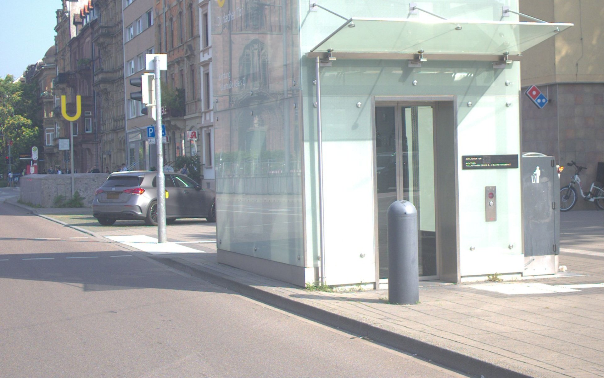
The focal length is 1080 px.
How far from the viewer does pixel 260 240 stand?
13640 millimetres

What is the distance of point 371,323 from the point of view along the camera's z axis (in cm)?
1018

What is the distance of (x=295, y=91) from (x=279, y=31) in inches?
32.9

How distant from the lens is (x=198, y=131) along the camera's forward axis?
67940mm

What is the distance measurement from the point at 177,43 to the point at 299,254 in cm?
6229

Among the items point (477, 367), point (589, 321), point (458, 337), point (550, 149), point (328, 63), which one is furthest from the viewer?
point (550, 149)

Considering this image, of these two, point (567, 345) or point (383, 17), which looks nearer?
point (567, 345)

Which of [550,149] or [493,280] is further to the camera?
[550,149]

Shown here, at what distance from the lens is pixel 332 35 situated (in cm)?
1190

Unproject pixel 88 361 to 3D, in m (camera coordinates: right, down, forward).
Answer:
(-1.74, 1.43, 8.83)

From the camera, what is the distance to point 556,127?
28.2 m

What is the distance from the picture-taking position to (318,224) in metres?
11.8

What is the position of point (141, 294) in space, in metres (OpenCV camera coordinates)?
(-1.95, 1.33, 13.20)

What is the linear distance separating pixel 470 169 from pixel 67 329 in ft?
16.2

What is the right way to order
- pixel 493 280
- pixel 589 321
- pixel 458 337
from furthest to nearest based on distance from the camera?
pixel 493 280, pixel 589 321, pixel 458 337

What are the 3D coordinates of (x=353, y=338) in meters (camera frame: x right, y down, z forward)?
(0.48, 1.36, 9.66)

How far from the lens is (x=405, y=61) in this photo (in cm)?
1199

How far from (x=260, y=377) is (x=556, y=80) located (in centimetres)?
2147

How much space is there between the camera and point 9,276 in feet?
51.1

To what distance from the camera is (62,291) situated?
13.9m

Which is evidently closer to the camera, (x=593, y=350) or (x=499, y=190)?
(x=593, y=350)

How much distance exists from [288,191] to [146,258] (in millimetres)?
6703

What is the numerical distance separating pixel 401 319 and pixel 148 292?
4.44 metres
